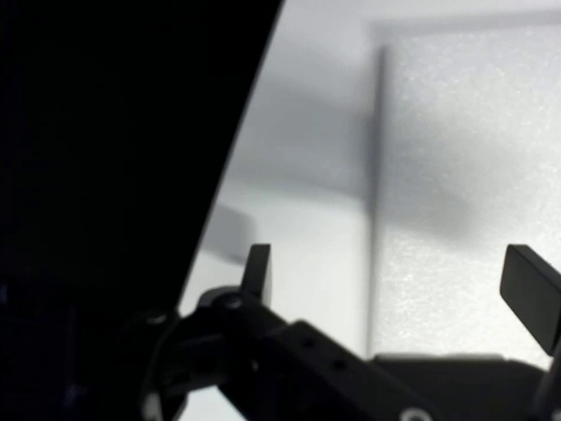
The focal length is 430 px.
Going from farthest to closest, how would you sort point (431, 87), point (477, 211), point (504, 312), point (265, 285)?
1. point (504, 312)
2. point (477, 211)
3. point (431, 87)
4. point (265, 285)

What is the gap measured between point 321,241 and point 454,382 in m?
0.094

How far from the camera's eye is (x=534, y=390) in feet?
0.262

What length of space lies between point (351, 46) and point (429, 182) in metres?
0.062

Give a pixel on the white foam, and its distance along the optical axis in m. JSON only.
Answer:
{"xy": [482, 175], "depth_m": 0.171}

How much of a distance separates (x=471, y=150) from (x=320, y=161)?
0.061 m

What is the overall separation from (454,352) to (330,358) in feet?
0.480

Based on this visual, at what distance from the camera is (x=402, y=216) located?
0.174 m

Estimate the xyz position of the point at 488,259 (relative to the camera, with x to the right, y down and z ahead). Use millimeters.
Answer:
(93, 22, 187)

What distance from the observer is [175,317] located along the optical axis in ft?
0.364

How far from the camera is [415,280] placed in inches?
7.35

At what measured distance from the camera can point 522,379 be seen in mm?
87

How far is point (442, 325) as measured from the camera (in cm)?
19.8

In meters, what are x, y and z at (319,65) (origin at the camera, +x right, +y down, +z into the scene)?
(0.014, -0.051, 0.150)

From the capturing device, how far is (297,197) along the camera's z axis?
16.7 cm

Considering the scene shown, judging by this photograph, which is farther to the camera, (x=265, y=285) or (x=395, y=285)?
(x=395, y=285)

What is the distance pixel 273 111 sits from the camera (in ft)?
0.507

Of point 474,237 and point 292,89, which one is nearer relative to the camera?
point 292,89

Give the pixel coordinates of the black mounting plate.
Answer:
(121, 146)
